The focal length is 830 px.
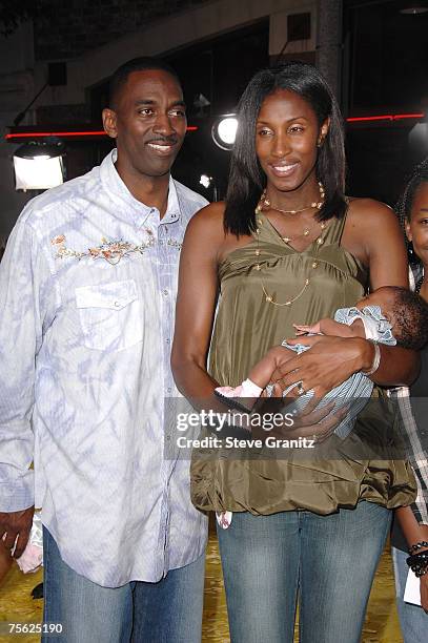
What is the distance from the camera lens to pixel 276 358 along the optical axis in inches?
88.3

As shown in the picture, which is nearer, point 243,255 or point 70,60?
point 243,255

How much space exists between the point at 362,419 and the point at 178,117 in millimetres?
1142

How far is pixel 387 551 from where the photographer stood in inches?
200

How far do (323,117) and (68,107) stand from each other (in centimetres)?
1087

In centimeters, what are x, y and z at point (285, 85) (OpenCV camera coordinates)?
(20, -67, 235)

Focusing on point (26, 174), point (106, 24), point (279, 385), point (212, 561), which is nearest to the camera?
point (279, 385)

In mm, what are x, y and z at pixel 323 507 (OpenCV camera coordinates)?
(292, 499, 2213)

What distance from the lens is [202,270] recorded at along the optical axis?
7.72 ft

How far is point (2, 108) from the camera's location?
13.4 meters

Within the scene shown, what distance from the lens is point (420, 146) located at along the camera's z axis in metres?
9.41

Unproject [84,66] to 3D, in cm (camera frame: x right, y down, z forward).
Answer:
(-194, -382, 1241)

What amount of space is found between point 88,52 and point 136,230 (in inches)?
419

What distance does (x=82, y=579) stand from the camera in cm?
243

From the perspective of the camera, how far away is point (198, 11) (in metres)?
11.7

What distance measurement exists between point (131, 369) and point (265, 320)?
0.42 metres

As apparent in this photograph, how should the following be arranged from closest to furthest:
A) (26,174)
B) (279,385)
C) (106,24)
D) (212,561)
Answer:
1. (279,385)
2. (212,561)
3. (26,174)
4. (106,24)

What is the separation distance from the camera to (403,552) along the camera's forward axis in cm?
239

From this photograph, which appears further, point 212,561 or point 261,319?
point 212,561

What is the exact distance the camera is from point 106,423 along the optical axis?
2404mm

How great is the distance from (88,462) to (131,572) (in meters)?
0.37

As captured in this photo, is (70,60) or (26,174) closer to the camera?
(26,174)

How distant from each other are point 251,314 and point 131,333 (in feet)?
1.20
